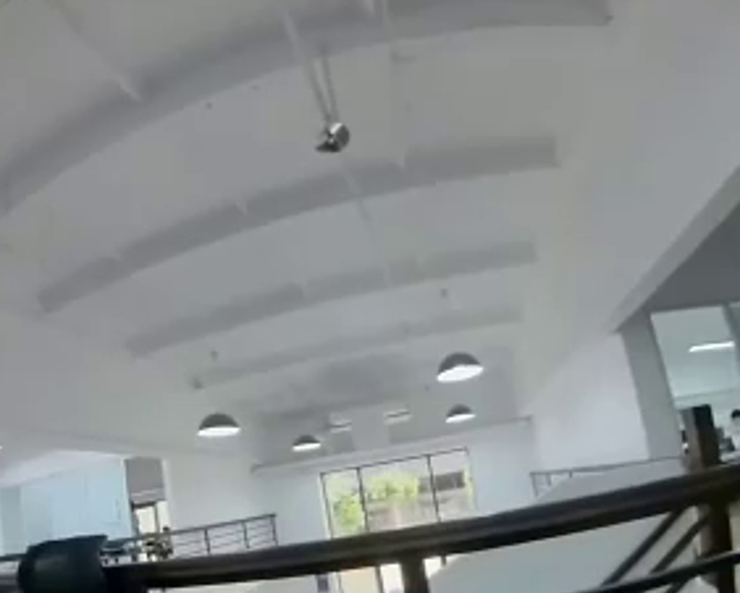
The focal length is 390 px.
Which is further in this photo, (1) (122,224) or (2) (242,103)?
(1) (122,224)

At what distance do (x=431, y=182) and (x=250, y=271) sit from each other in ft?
6.900

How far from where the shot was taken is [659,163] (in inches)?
79.77

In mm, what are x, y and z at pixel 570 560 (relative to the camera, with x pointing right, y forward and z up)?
(1090, 1628, -1373)

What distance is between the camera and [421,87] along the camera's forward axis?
2858 millimetres

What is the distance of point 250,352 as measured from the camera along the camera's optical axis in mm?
5739

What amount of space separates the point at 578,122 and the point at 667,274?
4.939ft

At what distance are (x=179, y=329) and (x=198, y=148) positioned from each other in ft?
8.520

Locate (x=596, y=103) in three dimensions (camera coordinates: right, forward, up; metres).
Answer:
(1.573, 2.713, 1.527)

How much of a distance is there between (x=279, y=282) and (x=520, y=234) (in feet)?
8.918

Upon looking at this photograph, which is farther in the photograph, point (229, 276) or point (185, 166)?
point (229, 276)

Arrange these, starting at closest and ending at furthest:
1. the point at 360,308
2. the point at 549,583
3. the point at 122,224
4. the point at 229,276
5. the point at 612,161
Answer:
the point at 549,583, the point at 612,161, the point at 122,224, the point at 229,276, the point at 360,308

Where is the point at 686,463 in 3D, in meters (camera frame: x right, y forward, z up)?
(2.007, 1.871, -0.918)

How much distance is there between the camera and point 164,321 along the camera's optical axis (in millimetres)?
4829

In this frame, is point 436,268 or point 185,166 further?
point 436,268

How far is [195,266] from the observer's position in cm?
415.0

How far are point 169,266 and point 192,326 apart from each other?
1.073m

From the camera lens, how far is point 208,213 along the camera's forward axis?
3645 mm

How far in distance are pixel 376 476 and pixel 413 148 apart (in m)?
5.109

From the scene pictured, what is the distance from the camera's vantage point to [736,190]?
4.930 ft

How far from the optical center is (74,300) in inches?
159.71

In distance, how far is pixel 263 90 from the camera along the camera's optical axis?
276.1cm

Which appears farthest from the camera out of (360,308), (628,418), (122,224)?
(360,308)
